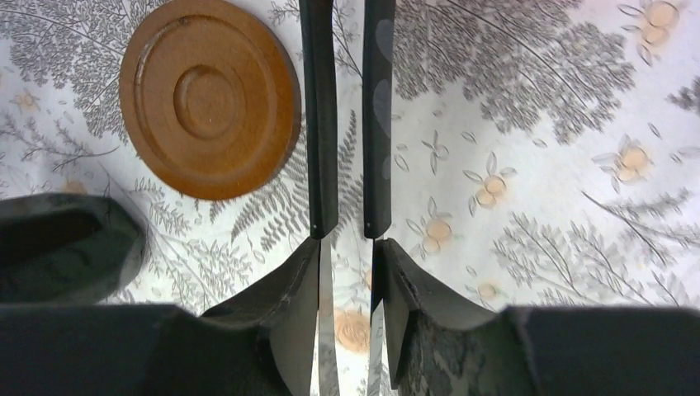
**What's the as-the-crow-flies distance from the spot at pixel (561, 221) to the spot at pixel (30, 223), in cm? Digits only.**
26.5

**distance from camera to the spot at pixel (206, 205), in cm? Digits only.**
22.3

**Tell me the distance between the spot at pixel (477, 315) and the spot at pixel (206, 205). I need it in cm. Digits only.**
19.3

